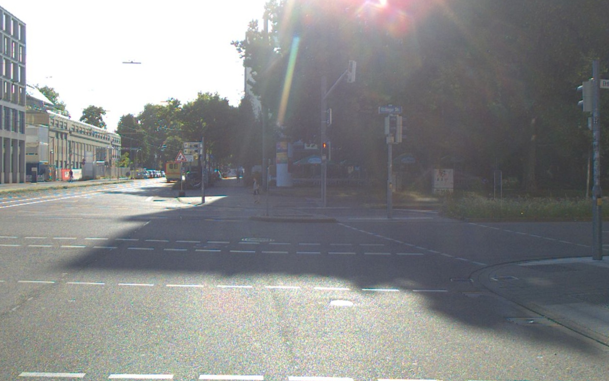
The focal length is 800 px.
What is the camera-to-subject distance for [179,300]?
9.92m

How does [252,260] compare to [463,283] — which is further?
[252,260]

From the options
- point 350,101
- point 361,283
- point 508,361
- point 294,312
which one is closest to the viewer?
point 508,361

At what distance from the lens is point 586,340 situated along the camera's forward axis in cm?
813

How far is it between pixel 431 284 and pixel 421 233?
28.8ft

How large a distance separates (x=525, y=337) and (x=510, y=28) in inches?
1473

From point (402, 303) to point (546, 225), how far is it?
46.0 feet

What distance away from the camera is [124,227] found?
69.9ft

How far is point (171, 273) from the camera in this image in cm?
1255

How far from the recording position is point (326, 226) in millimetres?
22516

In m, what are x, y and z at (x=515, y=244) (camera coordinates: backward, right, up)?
(-18.58, 4.81, -1.17)

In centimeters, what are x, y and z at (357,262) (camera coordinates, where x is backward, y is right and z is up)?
(-1459, 95, -126)

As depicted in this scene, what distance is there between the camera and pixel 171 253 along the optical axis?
51.2 ft

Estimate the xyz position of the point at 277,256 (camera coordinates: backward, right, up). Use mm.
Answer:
(-15450, -526, -1215)

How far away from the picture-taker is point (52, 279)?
1142 cm

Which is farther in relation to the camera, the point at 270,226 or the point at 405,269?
the point at 270,226

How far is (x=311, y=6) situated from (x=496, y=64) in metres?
12.5

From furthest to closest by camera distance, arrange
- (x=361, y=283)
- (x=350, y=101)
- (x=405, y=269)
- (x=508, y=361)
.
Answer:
(x=350, y=101), (x=405, y=269), (x=361, y=283), (x=508, y=361)

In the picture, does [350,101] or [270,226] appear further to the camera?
[350,101]

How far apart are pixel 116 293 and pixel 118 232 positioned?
960 centimetres

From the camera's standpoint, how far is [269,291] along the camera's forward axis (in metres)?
10.8

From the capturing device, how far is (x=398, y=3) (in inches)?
1730

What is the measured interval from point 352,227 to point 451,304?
1215cm
